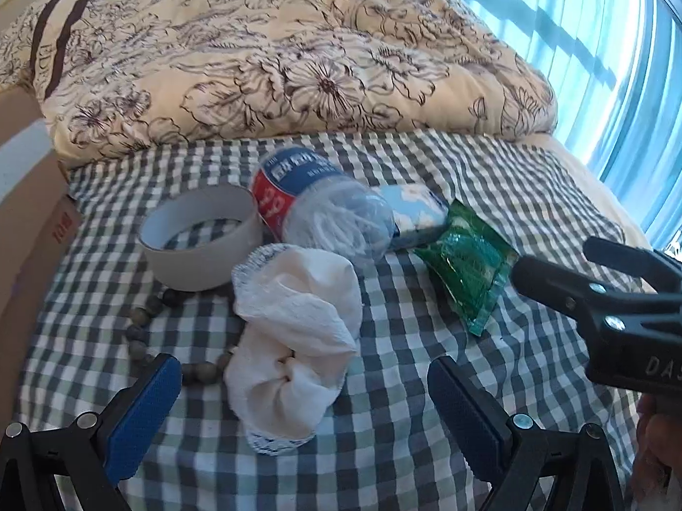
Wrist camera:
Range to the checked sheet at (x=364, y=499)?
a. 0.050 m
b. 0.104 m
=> b
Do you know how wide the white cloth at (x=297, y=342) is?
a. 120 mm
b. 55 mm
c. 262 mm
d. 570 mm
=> b
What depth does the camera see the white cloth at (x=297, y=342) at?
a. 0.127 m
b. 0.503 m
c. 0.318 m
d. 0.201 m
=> a
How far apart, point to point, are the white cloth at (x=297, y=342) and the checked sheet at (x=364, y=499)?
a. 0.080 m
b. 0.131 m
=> a
